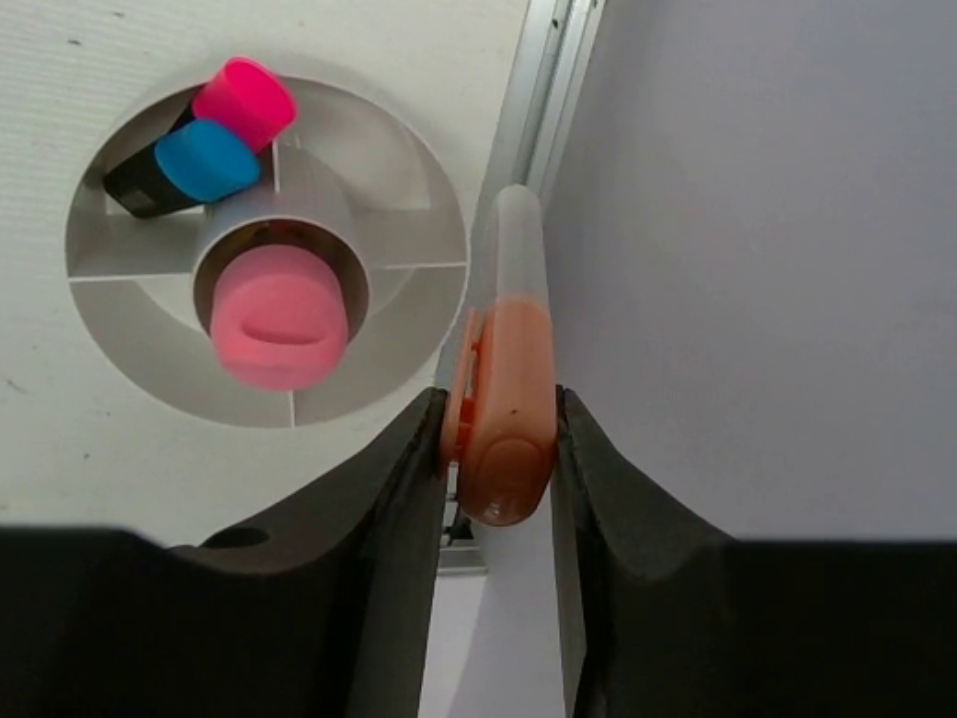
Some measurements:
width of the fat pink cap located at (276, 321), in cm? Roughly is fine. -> 4 centimetres
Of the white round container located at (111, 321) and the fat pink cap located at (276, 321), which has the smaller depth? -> the fat pink cap
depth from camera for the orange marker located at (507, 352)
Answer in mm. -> 138 millimetres
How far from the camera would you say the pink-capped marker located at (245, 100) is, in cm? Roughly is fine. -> 23 centimetres
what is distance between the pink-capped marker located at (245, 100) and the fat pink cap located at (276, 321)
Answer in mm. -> 73 millimetres
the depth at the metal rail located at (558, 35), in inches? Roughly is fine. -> 15 inches
